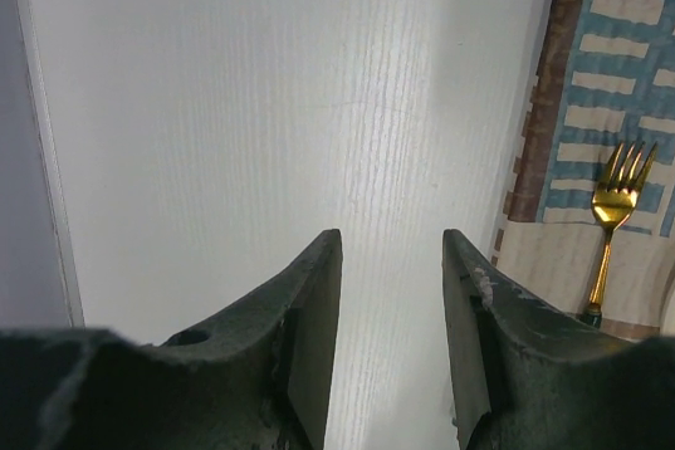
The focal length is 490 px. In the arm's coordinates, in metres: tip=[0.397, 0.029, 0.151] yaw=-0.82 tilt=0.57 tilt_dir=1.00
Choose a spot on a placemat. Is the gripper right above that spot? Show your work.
Placemat: pixel (654, 50)
Where the gripper would land: (429, 131)
Offset right in the image ≈ 0.111 m
Offset up in the image ≈ 0.046 m
Image right, in the arm's axes = (cos(yaw), sin(yaw)) = (cos(-0.82), sin(-0.82)) = (0.682, -0.731)
Image up, in the arm's axes = (-sin(yaw), cos(yaw)) = (0.731, 0.682)
Move = offset right × image right + offset up × image up = 0.111 × (0.682, -0.731) + 0.046 × (0.731, 0.682) = (0.109, -0.050) m
Goal = tip + move = (0.397, 0.029) + (0.109, -0.050) = (0.506, -0.021) m
Length of the move = √(0.109² + (-0.050)²) = 0.120 m
Lined up (within 0.02 m)? 0.120 ≥ 0.02, so no
